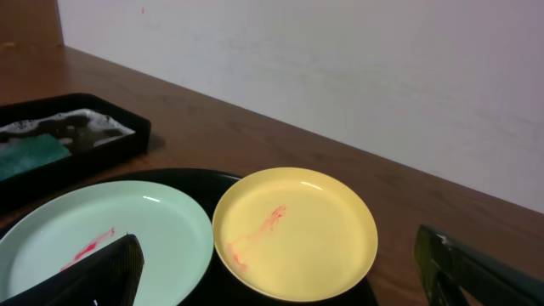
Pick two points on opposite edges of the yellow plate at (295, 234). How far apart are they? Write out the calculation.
True span ~ 17.5 cm
Opposite edges: (214, 234), (376, 234)
Span in the image = 376 - 214 = 162 px
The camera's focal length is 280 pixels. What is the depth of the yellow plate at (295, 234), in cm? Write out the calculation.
Depth = focal length * true span / span in the image = 280 * 17.5 / 162 = 30.2 cm
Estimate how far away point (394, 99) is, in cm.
53.5
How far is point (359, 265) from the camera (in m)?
0.277
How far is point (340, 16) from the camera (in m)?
0.517
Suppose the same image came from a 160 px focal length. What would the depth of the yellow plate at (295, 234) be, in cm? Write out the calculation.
Depth = focal length * true span / span in the image = 160 * 17.5 / 162 = 17.3 cm
